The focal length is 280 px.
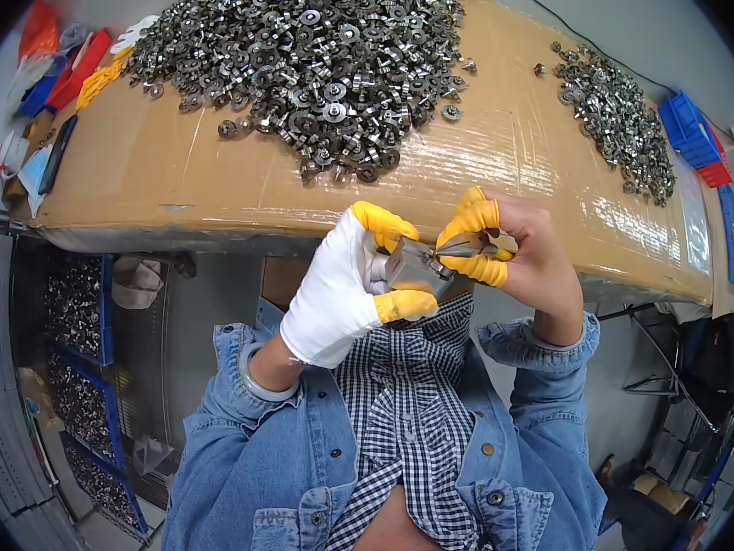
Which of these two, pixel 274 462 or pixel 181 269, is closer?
pixel 274 462

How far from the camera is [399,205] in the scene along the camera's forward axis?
269 mm

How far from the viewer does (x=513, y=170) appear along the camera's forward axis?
0.900ft

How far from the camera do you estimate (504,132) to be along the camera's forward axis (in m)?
0.28

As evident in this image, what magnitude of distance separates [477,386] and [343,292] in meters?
0.29

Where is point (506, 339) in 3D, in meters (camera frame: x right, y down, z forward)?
(0.168, 0.076, 0.303)

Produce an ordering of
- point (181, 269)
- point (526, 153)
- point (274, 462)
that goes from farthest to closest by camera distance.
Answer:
point (181, 269)
point (526, 153)
point (274, 462)

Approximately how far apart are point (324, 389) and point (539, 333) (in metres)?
0.24

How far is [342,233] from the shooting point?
0.648 ft

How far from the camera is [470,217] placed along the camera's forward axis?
17.6cm

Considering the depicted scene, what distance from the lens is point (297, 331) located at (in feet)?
0.67

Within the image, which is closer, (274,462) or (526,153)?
(274,462)

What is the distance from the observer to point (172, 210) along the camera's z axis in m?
0.26

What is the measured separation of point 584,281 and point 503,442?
0.23 m

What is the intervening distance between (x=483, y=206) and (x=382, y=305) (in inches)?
3.73

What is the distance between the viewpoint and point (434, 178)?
0.894ft

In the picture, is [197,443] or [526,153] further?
[526,153]

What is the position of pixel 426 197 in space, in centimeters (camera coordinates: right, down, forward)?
(5.9, -7.8, 27.1)

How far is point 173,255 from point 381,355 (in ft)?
2.89

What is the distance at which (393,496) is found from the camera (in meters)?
0.17

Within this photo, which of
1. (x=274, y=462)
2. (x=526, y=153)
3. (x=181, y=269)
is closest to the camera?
(x=274, y=462)

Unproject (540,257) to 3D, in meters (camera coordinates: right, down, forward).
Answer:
(0.117, -0.013, 0.164)

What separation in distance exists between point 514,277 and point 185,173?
0.34 metres
